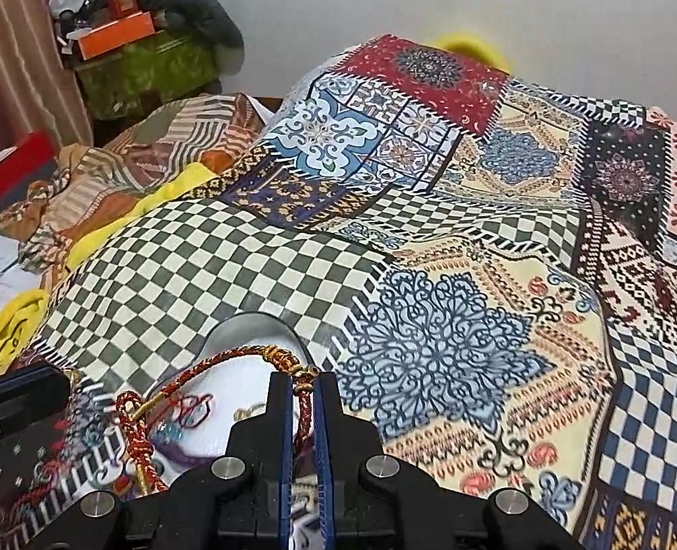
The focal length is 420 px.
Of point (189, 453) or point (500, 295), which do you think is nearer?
point (189, 453)

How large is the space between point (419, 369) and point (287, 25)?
1511 mm

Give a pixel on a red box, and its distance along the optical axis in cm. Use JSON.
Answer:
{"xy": [15, 165], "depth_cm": 88.6}

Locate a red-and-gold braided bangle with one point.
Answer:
(200, 369)

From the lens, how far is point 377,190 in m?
0.442

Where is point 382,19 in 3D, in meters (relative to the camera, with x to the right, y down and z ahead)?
(0.169, -0.855, 1.209)

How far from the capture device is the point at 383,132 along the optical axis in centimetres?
50.4

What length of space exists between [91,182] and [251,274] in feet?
2.344

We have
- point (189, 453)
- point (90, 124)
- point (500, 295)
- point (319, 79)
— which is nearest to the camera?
point (189, 453)

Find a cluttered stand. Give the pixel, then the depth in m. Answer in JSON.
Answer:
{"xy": [132, 61], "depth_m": 1.212}

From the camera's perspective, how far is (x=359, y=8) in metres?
1.209

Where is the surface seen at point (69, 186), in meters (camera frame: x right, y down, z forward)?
(-0.600, -0.205, 0.783)

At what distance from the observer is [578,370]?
0.669 feet

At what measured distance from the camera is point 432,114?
532mm

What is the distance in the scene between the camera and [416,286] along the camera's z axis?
0.277 m

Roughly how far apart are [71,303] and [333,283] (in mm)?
222

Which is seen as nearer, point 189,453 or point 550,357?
point 189,453

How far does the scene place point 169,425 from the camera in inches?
7.80

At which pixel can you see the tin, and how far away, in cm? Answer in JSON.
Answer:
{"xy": [239, 329], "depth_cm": 24.2}

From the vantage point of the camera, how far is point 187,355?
26.1cm

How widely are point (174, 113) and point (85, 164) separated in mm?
304
